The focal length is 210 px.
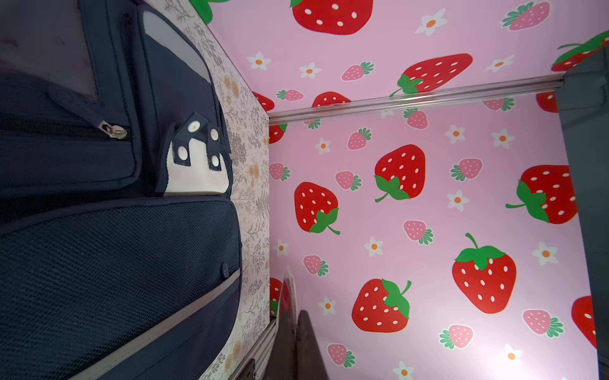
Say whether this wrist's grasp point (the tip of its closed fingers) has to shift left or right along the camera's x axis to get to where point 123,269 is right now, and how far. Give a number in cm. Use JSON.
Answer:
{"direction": "left", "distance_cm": 13.5}

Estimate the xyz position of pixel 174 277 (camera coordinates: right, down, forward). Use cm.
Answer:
(-12.1, 7.3, 21.2)

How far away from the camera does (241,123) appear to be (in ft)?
1.923

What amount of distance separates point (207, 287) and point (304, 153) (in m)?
0.658

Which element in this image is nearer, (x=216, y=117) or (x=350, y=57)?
(x=216, y=117)

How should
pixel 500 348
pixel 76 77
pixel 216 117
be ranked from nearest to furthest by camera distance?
pixel 76 77 → pixel 216 117 → pixel 500 348

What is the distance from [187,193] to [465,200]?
2.676ft

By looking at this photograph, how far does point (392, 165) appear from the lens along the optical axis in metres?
0.758

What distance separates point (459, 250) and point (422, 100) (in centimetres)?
48.9

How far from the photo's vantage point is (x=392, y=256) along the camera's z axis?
0.728 m

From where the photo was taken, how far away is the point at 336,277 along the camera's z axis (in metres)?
0.763

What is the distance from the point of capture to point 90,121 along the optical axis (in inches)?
6.32

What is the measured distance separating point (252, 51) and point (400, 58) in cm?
40.2

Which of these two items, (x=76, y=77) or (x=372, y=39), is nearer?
(x=76, y=77)

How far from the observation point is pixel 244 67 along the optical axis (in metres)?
0.604

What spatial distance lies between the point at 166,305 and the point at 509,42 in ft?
2.874

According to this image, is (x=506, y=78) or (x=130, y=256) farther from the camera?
(x=506, y=78)

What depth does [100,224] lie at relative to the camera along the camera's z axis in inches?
6.01

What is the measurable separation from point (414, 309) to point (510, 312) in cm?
26.3

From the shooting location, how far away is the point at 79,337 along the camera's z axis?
0.137m

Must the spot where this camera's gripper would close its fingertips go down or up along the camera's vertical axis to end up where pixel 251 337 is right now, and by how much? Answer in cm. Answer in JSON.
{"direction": "down", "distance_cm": 31.0}

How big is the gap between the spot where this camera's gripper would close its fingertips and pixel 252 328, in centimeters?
60.5

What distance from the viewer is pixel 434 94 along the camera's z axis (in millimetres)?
732

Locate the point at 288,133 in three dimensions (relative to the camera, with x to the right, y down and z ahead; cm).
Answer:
(-3.1, -25.0, 86.3)

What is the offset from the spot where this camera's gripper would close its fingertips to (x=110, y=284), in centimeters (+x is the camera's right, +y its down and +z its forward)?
(-13.7, 0.8, 6.4)

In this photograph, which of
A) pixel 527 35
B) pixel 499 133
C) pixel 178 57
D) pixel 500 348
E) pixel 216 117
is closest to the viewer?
pixel 178 57

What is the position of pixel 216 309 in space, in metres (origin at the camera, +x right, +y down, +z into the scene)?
(-0.095, 0.124, 0.256)
